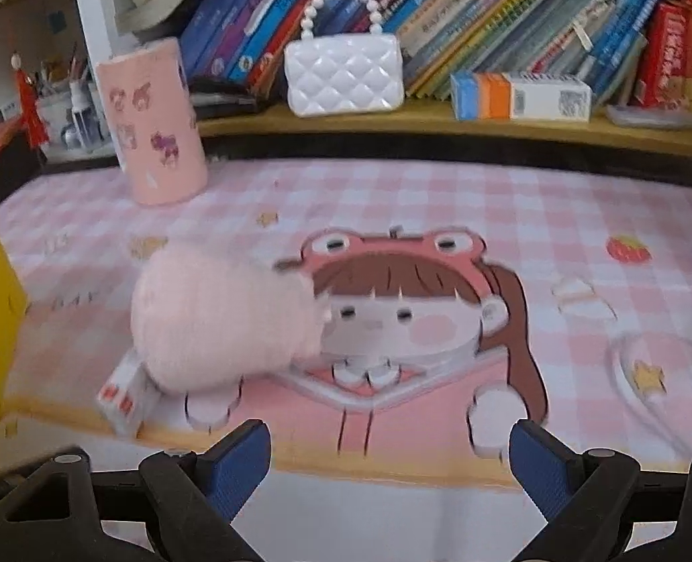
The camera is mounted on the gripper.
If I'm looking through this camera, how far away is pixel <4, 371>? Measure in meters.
0.308
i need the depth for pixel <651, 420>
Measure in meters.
0.225
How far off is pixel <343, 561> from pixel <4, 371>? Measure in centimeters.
28.5
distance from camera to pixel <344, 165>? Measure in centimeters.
51.3
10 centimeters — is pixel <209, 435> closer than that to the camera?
No
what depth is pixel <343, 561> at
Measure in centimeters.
19.3
